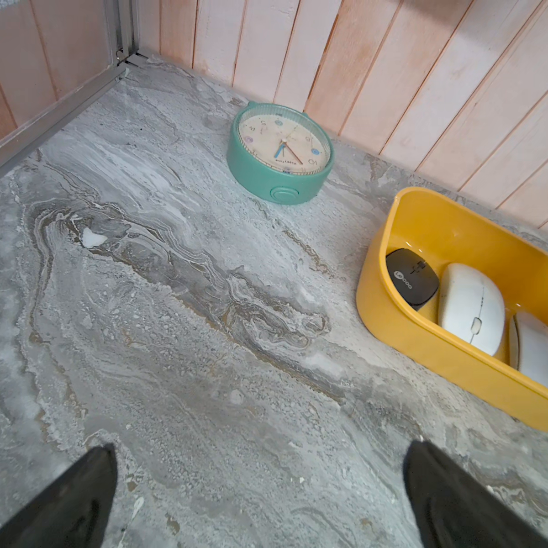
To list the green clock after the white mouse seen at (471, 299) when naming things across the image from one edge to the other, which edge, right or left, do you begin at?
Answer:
right
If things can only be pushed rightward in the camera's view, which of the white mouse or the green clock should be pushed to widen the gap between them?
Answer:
the white mouse
